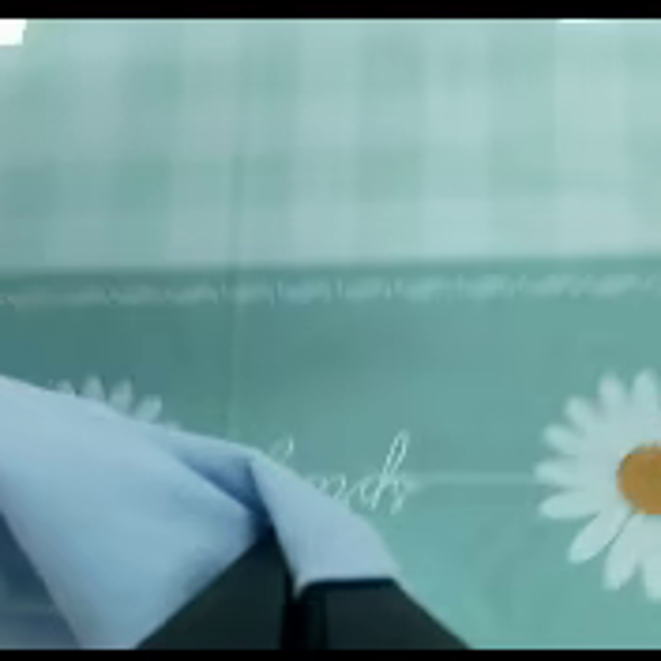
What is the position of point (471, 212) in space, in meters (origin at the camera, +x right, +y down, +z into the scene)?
(0.086, -0.073, 0.540)

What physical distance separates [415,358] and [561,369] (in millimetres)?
83

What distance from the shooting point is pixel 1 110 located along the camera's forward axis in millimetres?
606

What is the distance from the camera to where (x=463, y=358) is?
50.8 centimetres

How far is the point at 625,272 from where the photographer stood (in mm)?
515

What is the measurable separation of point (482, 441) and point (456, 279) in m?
0.10

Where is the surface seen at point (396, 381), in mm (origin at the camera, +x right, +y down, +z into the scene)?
(39, 30, 508)

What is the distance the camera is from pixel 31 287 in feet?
1.83

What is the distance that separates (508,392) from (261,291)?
0.16 m

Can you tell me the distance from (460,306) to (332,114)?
0.519 ft

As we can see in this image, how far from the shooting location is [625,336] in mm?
501

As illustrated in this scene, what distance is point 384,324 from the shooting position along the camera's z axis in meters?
0.52

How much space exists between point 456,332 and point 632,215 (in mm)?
126

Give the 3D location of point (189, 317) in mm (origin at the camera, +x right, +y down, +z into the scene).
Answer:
(-89, -8, 539)

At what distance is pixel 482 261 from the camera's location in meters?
0.53

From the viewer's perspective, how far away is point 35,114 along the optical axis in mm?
602

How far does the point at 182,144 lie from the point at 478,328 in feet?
0.77

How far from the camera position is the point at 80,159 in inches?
23.02
